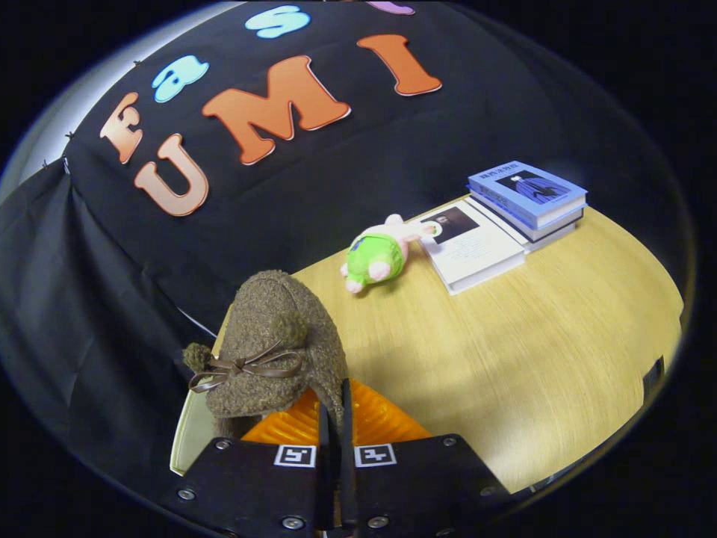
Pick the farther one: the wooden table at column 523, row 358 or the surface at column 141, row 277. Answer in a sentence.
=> That would be the surface at column 141, row 277.
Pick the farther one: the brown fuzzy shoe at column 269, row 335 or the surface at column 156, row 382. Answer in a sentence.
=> That would be the surface at column 156, row 382.
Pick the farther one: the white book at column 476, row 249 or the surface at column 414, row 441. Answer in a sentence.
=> That would be the white book at column 476, row 249.
